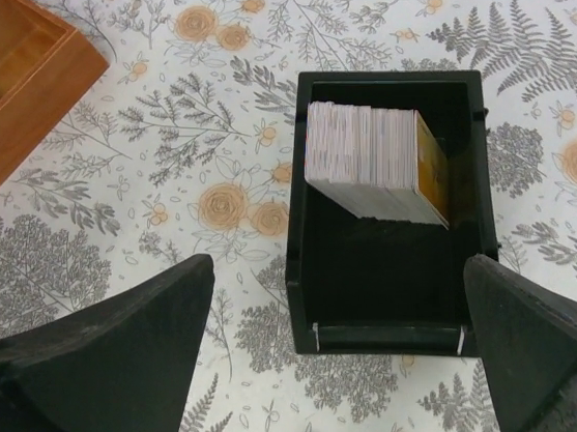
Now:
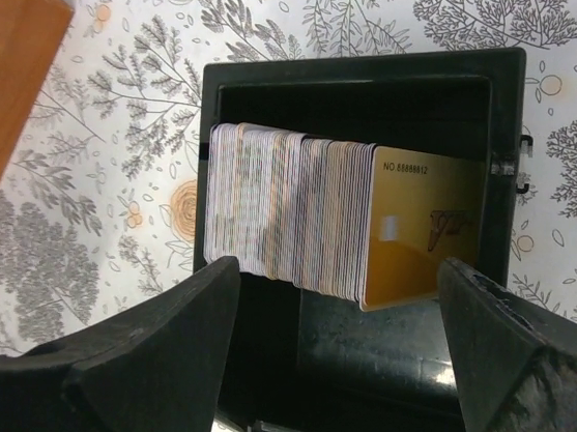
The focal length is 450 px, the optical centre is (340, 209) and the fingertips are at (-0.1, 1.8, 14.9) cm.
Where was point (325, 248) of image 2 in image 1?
[390, 164]
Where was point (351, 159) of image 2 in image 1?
[402, 117]
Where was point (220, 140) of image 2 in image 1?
[315, 109]
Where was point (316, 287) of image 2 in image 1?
[386, 184]
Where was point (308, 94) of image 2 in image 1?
[362, 93]
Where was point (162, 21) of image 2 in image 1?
[197, 76]
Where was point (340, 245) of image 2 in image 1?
[400, 162]
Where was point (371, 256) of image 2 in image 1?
[418, 166]
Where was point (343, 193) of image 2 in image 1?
[399, 135]
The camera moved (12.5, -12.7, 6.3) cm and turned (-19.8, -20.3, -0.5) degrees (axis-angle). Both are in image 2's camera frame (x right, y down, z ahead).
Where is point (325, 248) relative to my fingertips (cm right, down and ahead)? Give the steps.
Match in image 1: (390, 164)
Lens distortion: small
With the camera's turn undone = (390, 164) rotated by (19.8, 20.3, 0.5) degrees = (585, -23)
Shift in y = -23 - 248 = -271 px
Pixels from centre = -23 - 209 = -232 px
Depth = (focal length * move down - pixels from centre * move ahead) / shift = (450 * (-12.7) - (-232) * 6.3) / (-271) = (-5715 - (-1461.6)) / (-271) = -4253.4 / (-271) = 15.7 cm
Right of the camera = (x - centre x) * depth / focal length = (325 - 340) * 15.7 / 450 = -0.5 cm
Down from the camera = (y - centre y) * depth / focal length = (248 - 209) * 15.7 / 450 = 1.4 cm
Offset = (right, down, depth) - fingertips = (-0.5, 1.4, 15.7) - (-0.1, 1.8, 14.9) = (-0.4, -0.4, 0.8) cm
Between the fingers? maybe
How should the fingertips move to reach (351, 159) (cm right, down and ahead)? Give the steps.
Match in image 1: (402, 117)
Lens distortion: small
With the camera's turn undone = (402, 117) rotated by (19.8, 20.3, 0.5) degrees = (611, -93)
Shift in x = 611 - 351 = 260 px
Pixels from centre = 611 - 340 = 271 px
Depth = (focal length * move right - pixels from centre * move ahead) / shift = (450 * 12.5 - 271 * 6.3) / 260 = (5625 - 1707.3) / 260 = 3917.7 / 260 = 15.1 cm
Right of the camera = (x - centre x) * depth / focal length = (351 - 340) * 15.1 / 450 = 0.4 cm
Down from the camera = (y - centre y) * depth / focal length = (159 - 209) * 15.1 / 450 = -1.7 cm
Offset = (right, down, depth) - fingertips = (0.4, -1.7, 15.1) - (-0.1, 1.8, 14.9) = (0.5, -3.5, 0.2) cm
Between the fingers? no
